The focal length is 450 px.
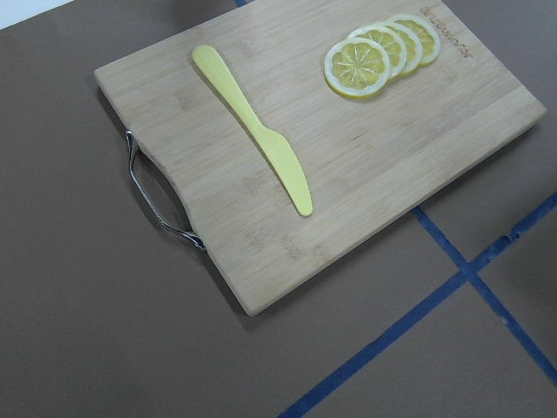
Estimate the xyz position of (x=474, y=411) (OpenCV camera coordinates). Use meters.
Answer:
(0.143, 0.149, 0.324)

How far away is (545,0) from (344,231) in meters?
0.379

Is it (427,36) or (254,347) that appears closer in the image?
(254,347)

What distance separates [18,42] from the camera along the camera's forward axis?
40.1cm

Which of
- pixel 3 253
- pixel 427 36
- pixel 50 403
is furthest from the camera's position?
pixel 427 36

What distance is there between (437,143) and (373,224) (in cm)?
10.1

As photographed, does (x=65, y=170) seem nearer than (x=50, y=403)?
No

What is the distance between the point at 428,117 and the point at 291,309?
0.698ft

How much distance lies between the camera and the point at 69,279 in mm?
331

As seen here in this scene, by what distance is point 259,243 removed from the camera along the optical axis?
1.137ft

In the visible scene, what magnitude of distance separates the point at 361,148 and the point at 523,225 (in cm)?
15.6

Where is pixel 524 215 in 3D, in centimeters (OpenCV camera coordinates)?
(21.6, 0.6, 38.7)

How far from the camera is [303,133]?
38.5cm

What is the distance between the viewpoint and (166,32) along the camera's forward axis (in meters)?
0.421

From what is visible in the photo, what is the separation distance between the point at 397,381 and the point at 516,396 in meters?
0.092

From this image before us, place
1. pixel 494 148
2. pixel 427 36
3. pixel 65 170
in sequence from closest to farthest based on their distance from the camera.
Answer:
pixel 65 170, pixel 494 148, pixel 427 36

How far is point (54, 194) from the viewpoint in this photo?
353mm

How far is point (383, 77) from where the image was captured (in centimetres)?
40.2

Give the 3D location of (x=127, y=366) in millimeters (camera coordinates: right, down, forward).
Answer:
(-105, 110, 313)

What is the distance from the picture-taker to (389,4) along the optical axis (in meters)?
0.443

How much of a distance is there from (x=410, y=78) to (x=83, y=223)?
12.29 inches

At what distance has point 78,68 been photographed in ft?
1.303

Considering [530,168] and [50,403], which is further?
[530,168]
